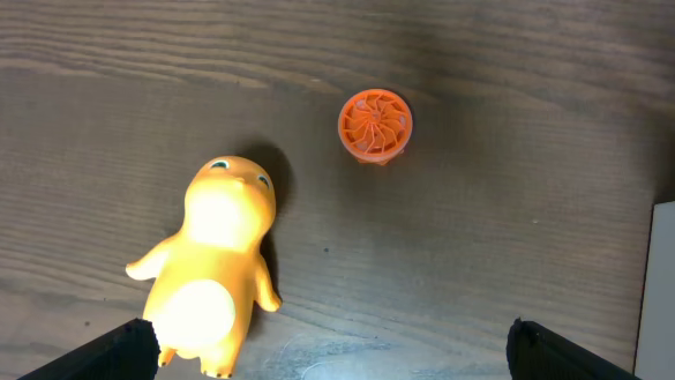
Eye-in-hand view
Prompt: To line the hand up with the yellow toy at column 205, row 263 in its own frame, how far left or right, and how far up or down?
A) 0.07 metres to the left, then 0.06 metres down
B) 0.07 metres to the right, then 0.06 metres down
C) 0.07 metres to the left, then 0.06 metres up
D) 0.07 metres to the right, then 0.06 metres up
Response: A

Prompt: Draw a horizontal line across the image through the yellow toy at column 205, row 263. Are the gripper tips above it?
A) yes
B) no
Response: B

